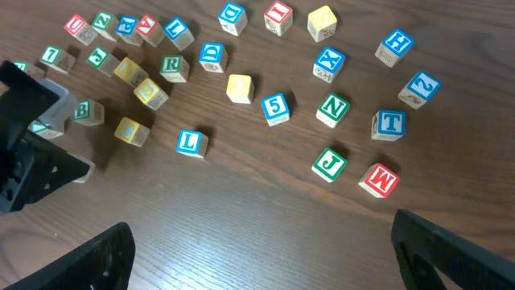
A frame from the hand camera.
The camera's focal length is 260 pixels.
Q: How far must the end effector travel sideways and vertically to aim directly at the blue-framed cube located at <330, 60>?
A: right: 9.7cm, up: 2.8cm
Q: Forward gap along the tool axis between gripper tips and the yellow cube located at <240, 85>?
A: 28.2cm
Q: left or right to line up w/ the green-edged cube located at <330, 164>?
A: right
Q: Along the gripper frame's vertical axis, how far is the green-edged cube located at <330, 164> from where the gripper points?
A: down: 8.2cm
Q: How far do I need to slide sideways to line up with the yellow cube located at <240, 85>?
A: left: 2.2cm
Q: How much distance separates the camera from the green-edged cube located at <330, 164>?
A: 31.4cm
